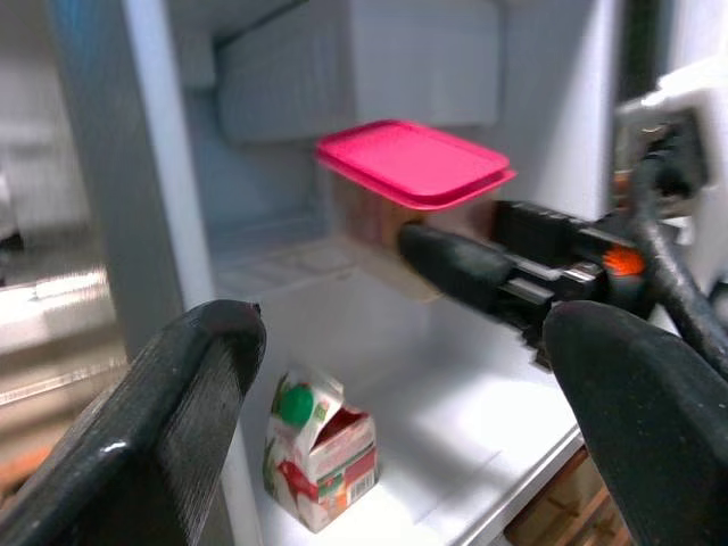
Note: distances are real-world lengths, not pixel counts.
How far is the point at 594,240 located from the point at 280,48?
29.7cm

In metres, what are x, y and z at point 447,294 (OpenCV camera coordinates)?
(0.033, 0.008, 0.196)

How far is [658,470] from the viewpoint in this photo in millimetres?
66

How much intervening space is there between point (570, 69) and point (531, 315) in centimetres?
30.8

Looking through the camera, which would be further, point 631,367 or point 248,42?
point 248,42

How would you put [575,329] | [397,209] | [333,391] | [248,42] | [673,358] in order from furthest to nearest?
[248,42]
[333,391]
[397,209]
[575,329]
[673,358]

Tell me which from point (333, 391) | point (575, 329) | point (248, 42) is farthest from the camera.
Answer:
point (248, 42)

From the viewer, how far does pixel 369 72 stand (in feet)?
1.125

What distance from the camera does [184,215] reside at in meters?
0.157

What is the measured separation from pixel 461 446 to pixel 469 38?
0.375 meters

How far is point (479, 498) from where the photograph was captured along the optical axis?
14.97 inches

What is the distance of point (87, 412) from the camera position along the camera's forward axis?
62 millimetres

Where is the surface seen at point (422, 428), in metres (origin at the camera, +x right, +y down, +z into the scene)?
(0.054, 0.157, 0.468)

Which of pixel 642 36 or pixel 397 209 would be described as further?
pixel 642 36

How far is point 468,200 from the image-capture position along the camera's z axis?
0.208 meters

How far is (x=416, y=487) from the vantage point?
39.3 centimetres

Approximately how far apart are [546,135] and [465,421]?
0.289m

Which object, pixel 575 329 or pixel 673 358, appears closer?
pixel 673 358

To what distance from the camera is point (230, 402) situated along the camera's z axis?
0.272 ft

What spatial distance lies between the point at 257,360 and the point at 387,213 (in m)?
0.132

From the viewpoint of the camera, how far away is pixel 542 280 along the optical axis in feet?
0.558

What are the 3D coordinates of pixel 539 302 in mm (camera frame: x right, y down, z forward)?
(61, 10, 165)

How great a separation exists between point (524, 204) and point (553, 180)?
21.0cm
